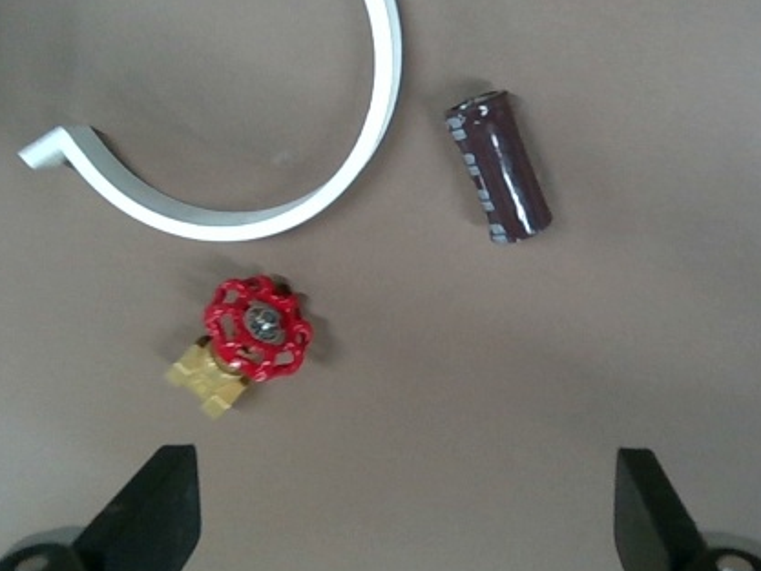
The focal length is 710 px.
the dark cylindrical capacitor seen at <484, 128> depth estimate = 29.6 cm.
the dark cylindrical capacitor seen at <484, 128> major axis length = 6.4 cm.
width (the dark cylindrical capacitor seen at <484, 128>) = 2.5 cm.
